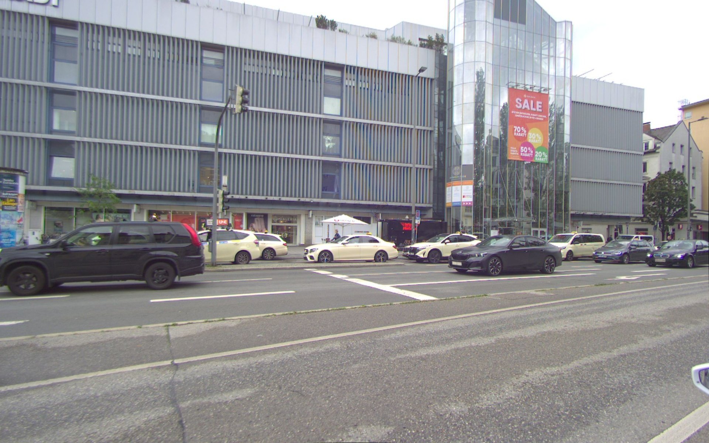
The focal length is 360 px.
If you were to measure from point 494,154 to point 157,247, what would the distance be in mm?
32469

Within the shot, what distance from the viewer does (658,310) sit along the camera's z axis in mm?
6217

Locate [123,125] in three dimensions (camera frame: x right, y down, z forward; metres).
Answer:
(-19.81, -8.08, 30.85)

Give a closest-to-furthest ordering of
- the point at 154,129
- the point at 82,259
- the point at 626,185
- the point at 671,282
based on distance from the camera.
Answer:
the point at 82,259 < the point at 671,282 < the point at 154,129 < the point at 626,185

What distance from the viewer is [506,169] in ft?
124

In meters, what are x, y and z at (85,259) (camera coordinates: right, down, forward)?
(-6.31, 0.79, 8.46)

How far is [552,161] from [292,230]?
2831 cm

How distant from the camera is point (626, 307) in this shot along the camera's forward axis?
253 inches

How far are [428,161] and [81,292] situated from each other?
3505 cm

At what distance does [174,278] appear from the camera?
9.19 m

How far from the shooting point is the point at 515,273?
1315 centimetres

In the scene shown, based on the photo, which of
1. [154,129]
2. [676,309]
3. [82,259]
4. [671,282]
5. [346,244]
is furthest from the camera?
[154,129]

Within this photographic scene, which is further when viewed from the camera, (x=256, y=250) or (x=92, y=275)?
(x=256, y=250)

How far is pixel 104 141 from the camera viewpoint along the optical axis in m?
30.7

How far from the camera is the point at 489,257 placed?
1331 cm

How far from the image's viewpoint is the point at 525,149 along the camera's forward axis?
36088 millimetres

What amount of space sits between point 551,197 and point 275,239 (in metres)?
29.7

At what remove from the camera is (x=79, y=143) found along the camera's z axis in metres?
29.6

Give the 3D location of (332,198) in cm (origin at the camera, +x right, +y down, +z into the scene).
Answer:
(-244, -248, 3578)

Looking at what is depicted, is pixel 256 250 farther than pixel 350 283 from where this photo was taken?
Yes

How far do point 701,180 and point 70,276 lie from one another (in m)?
88.3

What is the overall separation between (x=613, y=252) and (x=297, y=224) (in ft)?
88.3

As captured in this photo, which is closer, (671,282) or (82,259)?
(82,259)
